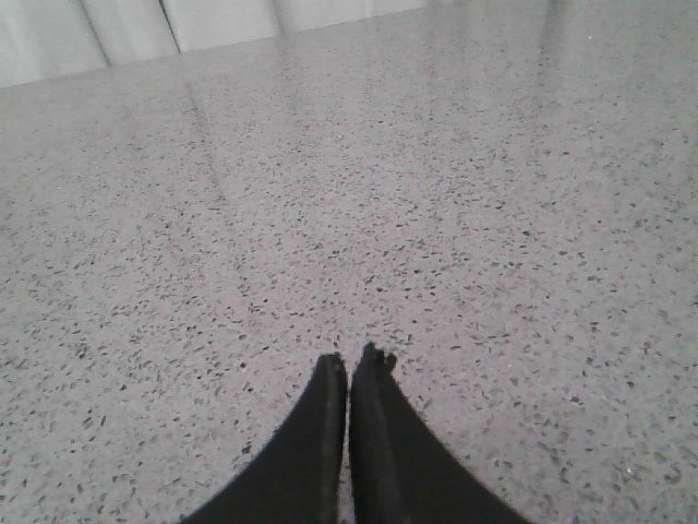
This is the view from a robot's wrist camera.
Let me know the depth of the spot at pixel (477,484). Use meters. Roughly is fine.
approximately 0.07 m
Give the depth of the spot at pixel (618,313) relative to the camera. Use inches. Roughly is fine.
approximately 7 in
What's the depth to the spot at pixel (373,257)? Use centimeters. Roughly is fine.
approximately 22 cm
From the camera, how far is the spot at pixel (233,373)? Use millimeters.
approximately 183 mm
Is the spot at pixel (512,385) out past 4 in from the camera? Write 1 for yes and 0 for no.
1
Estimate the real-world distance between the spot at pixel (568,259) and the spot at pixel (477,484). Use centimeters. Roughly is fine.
approximately 15 cm
